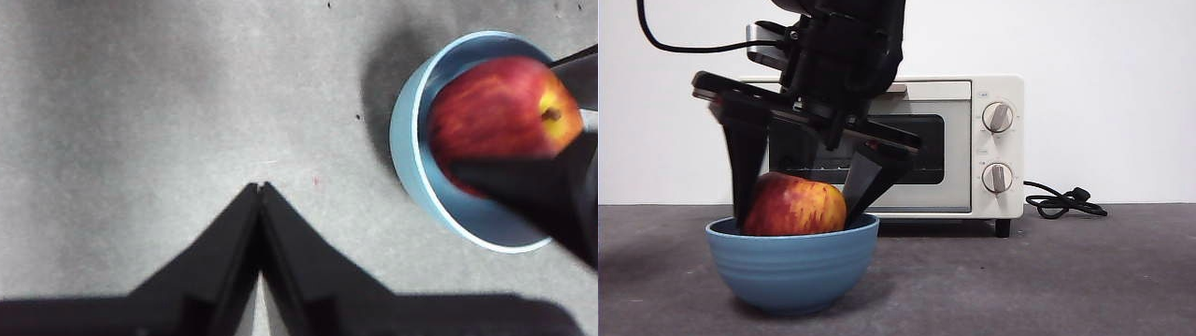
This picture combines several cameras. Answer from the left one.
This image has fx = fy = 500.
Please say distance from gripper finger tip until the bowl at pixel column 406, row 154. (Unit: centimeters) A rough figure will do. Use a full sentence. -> The gap between the jaw tips and the bowl at pixel column 406, row 154 is about 15 cm.
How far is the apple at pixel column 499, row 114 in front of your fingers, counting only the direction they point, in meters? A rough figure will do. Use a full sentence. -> Projected onto the approach axis, the distance from the fingertips to the apple at pixel column 499, row 114 comes to 0.11 m.
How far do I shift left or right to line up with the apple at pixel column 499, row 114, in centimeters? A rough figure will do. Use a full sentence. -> For the fingers to line up with the apple at pixel column 499, row 114, the hand should shift 12 cm right.
